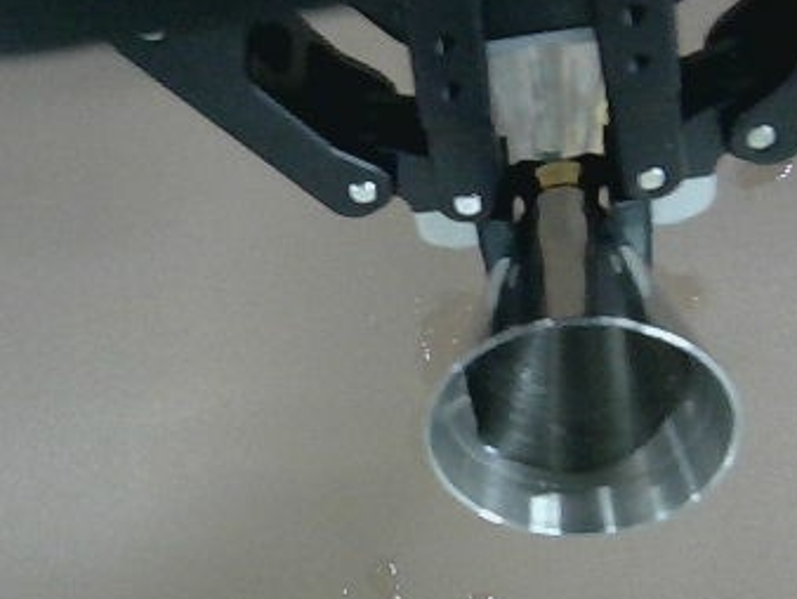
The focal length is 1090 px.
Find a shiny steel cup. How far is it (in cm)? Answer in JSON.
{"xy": [583, 420], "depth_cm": 19.0}
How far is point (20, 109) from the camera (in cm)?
39.2
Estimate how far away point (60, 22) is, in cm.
6.9
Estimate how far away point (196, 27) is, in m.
0.07
